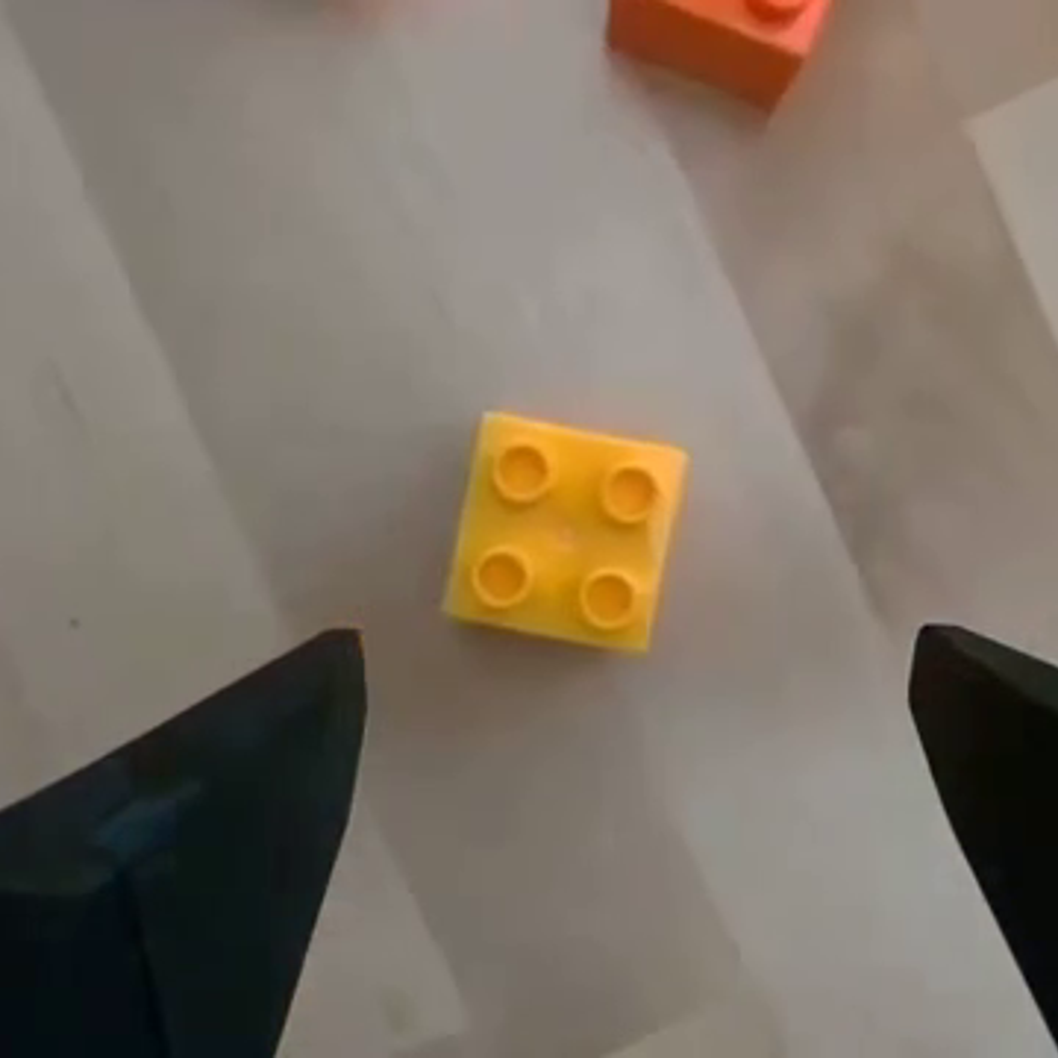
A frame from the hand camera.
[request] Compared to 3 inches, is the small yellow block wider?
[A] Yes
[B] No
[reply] [B] No
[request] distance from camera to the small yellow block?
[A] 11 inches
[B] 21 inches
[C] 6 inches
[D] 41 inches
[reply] [C] 6 inches
